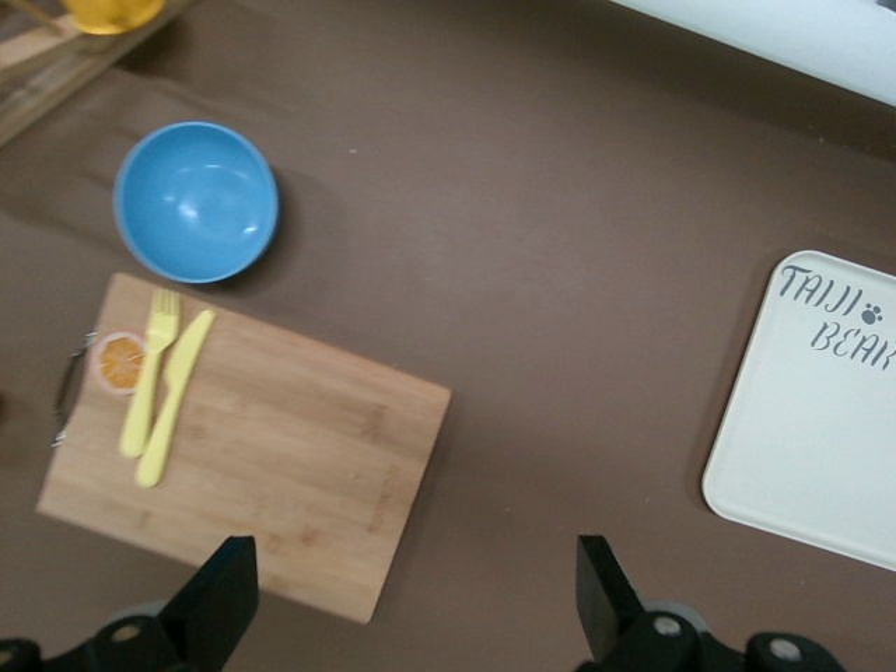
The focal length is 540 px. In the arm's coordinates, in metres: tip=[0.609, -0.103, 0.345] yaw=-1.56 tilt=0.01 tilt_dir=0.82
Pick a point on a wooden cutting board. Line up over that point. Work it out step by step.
Wooden cutting board: at (303, 444)
Where the gripper would land: (445, 378)
Offset right in the picture ≈ -0.133 m
Offset up in the picture ≈ -0.058 m
Picture right, in the arm's axes = (cos(yaw), sin(yaw)) = (cos(-1.56), sin(-1.56)) = (0.011, -1.000)
Picture up, in the arm's axes = (-sin(yaw), cos(yaw)) = (1.000, 0.011)
Move = offset right * picture right + offset up * picture up = -0.133 * (0.011, -1.000) + (-0.058) * (1.000, 0.011) = (-0.059, 0.132) m
Target = tip + move = (0.609, -0.103) + (-0.059, 0.132) = (0.550, 0.029) m
Length of the move = sqrt((-0.059)^2 + 0.132^2) = 0.145 m
Already lined up (within 0.02 m)? 0.145 >= 0.02, so no
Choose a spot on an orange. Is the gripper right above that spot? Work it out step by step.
Orange: at (116, 367)
Where the gripper would land: (445, 378)
Offset right in the picture ≈ -0.301 m
Offset up in the picture ≈ 0.018 m
Picture right, in the arm's axes = (cos(yaw), sin(yaw)) = (cos(-1.56), sin(-1.56)) = (0.011, -1.000)
Picture up, in the arm's axes = (-sin(yaw), cos(yaw)) = (1.000, 0.011)
Move = offset right * picture right + offset up * picture up = -0.301 * (0.011, -1.000) + 0.018 * (1.000, 0.011) = (0.015, 0.301) m
Target = tip + move = (0.609, -0.103) + (0.015, 0.301) = (0.624, 0.198) m
Length of the move = sqrt(0.015^2 + 0.301^2) = 0.301 m
Lined up (within 0.02 m)? 0.301 >= 0.02, so no
